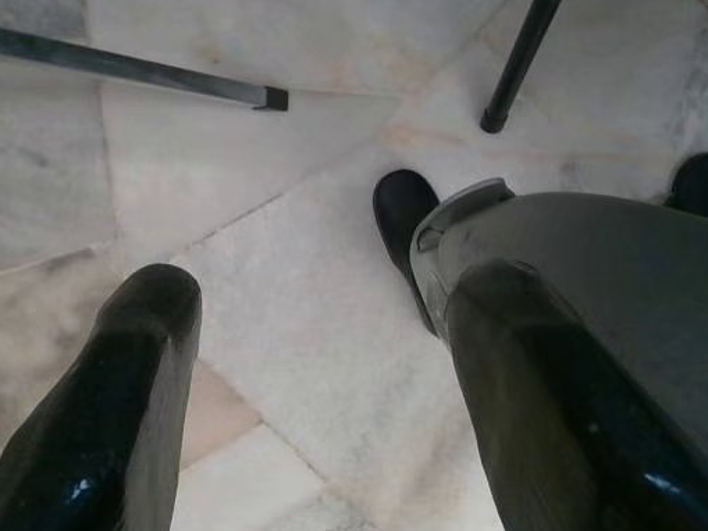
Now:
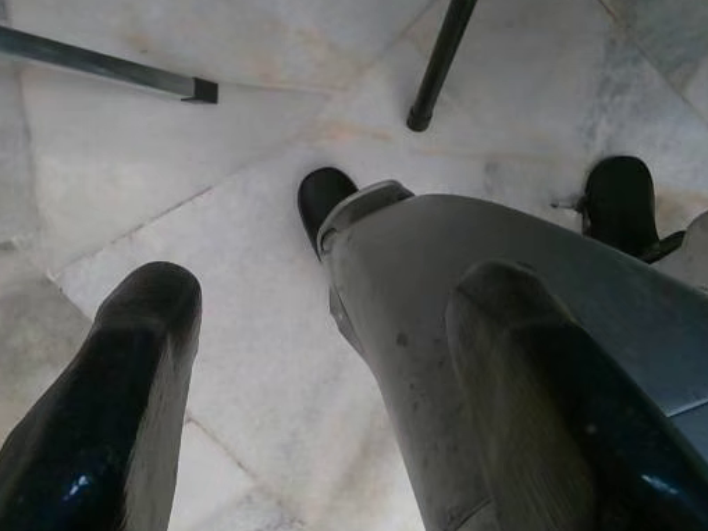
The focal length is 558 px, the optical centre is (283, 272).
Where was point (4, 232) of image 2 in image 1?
[84, 240]
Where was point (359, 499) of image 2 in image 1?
[431, 504]
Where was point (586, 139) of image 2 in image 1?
[673, 136]
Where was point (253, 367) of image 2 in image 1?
[324, 371]
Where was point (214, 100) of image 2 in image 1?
[285, 108]
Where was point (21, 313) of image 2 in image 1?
hidden
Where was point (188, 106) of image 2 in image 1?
[259, 114]
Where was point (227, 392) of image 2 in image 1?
[298, 395]
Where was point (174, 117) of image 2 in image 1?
[246, 125]
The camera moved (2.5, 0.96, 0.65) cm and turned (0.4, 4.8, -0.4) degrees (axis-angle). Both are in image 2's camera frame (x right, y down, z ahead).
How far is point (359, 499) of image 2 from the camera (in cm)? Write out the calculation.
In image 1: (431, 504)
Lens distortion: small
With the camera's turn undone = (431, 504) rotated by (-0.4, -4.8, 0.4) degrees = (381, 505)
Shift in x = 381 - 359 = 22 px
Pixels from centre = 381 - 283 = 98 px
Depth = (focal length * move right - pixels from centre * move ahead) / shift = (558 * 2.5 - 98 * 0.65) / 22 = (1395 - 63.7) / 22 = 1331.3 / 22 = 60.5 cm
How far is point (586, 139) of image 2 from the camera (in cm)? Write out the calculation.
In image 1: (673, 136)
Lens distortion: small
With the camera's turn undone = (673, 136) rotated by (-0.4, -4.8, 0.4) degrees = (607, 150)
Shift in x = 607 - 586 = 21 px
Pixels from centre = 607 - 283 = 324 px
Depth = (focal length * move right - pixels from centre * move ahead) / shift = (558 * 2.5 - 324 * 0.65) / 21 = (1395 - 210.6) / 21 = 1184.4 / 21 = 56.4 cm
